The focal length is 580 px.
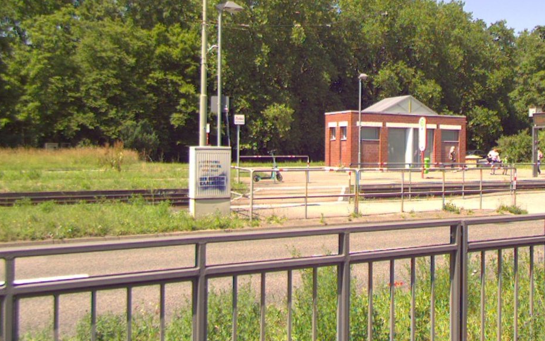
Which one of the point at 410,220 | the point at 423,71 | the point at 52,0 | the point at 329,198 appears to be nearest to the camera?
the point at 410,220

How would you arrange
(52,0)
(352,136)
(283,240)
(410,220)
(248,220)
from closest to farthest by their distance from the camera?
(283,240)
(248,220)
(410,220)
(352,136)
(52,0)

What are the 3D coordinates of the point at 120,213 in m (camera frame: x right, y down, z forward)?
(-2.80, 0.75, 11.36)

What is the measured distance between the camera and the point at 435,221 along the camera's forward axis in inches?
491

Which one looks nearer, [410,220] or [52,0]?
[410,220]

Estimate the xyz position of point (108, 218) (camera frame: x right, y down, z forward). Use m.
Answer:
(-2.87, 0.81, 10.82)

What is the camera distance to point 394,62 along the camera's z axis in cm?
6553

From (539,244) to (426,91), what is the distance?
59156 millimetres

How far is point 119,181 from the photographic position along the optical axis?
19993 mm

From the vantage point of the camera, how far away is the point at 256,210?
12936mm

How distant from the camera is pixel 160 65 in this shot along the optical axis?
53366mm

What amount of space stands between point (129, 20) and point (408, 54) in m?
33.7

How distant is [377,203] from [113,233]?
6.53 meters

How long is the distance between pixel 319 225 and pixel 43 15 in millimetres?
58221

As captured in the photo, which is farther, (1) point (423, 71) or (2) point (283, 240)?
(1) point (423, 71)

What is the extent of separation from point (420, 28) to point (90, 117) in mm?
38972

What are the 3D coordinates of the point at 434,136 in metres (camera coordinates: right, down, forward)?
(9.97, -1.97, 34.66)

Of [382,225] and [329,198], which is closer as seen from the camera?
[382,225]

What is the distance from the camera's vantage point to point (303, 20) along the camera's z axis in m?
57.0

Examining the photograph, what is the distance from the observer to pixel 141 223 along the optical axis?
1079cm

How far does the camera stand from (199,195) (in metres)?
11.6

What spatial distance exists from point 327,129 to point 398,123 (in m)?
4.28

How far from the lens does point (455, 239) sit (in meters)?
9.59
